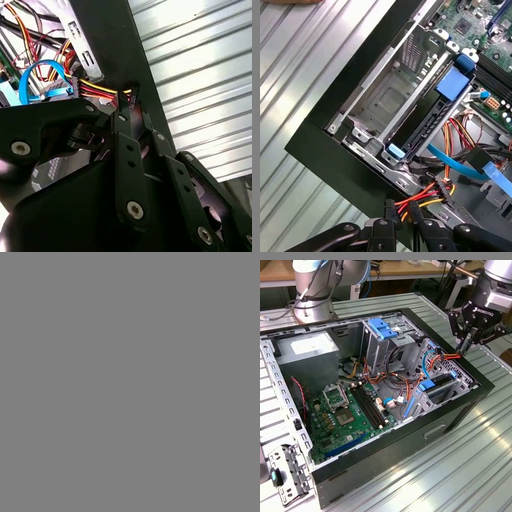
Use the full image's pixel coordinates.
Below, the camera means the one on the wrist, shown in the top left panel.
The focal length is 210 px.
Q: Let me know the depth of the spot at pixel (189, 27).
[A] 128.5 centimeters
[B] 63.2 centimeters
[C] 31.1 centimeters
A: C
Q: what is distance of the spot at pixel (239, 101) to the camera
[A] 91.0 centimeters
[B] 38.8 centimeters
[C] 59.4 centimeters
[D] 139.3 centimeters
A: B
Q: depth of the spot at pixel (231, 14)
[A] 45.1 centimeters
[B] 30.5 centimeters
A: B
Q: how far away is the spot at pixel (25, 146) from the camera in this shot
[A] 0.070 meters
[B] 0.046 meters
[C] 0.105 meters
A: A
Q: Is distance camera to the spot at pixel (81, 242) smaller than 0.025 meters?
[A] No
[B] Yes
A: A
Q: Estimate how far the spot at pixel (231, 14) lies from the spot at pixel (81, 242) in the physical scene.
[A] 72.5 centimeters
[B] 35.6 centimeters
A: B
